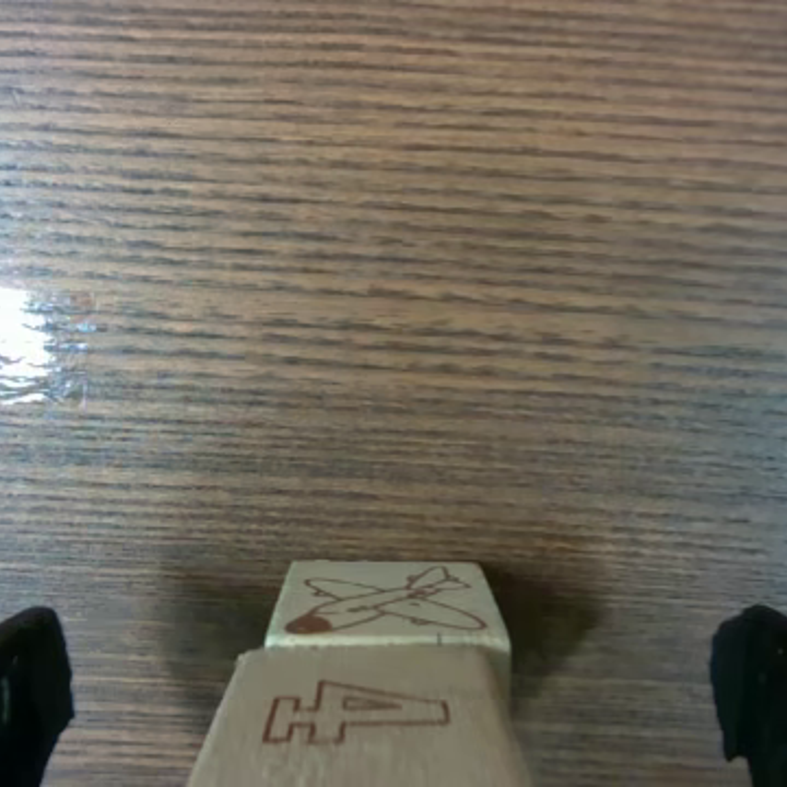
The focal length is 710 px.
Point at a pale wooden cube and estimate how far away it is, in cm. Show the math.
Location: (385, 718)
Endpoints: (217, 715), (506, 715)
Span in the image = 506 - 217 = 289 px
Real span ≈ 3.1 cm
Depth = focal length × real span / span in the image = 710 × 3.1 / 289 = 7.6 cm
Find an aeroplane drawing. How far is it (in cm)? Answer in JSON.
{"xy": [361, 602], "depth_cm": 9.9}
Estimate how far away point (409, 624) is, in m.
0.092
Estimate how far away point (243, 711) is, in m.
0.076
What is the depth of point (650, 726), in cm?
12.0
